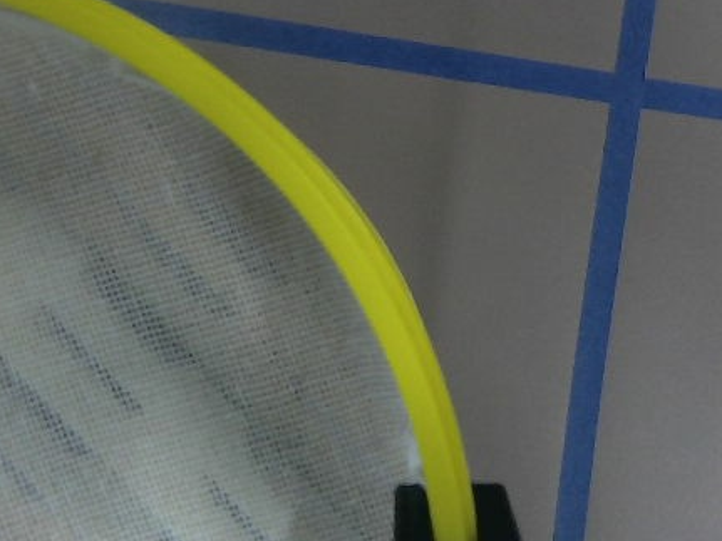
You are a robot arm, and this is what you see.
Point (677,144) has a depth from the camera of 24.1 cm.
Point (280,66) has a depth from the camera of 24.1 cm.
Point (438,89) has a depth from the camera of 24.1 cm.
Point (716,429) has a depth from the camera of 24.5 cm.
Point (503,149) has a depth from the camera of 24.2 cm.
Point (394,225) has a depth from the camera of 24.3 cm.
